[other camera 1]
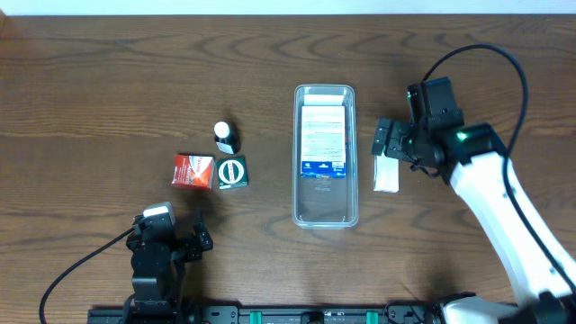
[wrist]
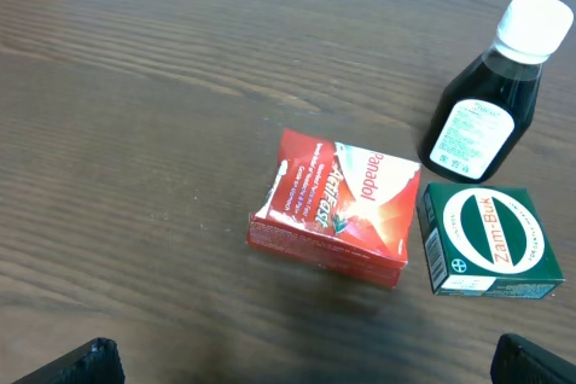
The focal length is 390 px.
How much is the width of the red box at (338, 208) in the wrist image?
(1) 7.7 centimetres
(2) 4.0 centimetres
(1) 7.7 centimetres
